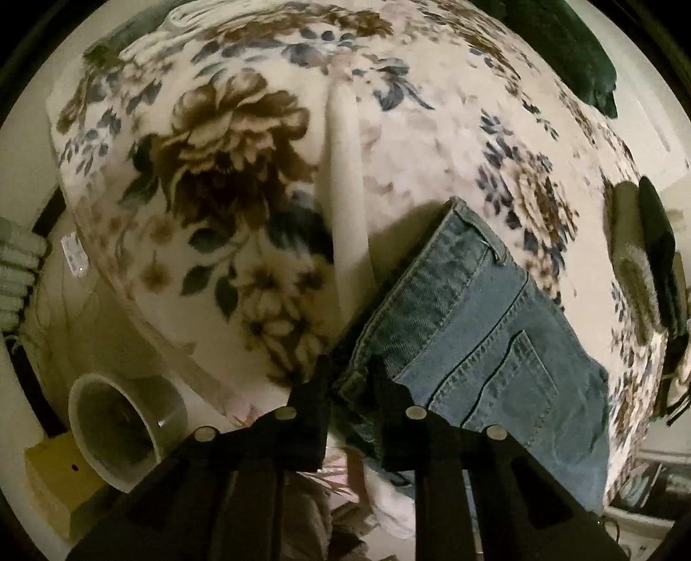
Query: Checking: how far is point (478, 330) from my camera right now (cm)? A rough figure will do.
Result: In camera coordinates, point (478, 330) has a depth of 19 cm.
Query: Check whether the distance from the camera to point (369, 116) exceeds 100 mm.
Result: yes
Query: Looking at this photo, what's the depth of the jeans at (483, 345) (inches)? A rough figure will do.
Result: Along the camera's viewing axis, the jeans at (483, 345) is 7 in out.
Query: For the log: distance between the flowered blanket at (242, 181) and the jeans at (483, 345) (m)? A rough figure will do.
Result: In the real scene, the flowered blanket at (242, 181) and the jeans at (483, 345) are separated by 0.23 m, point to point.
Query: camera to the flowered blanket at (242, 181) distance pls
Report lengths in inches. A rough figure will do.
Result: The distance from the camera to the flowered blanket at (242, 181) is 7 in.
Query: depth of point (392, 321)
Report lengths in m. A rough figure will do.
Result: The distance between the lens and point (392, 321) is 0.16 m.
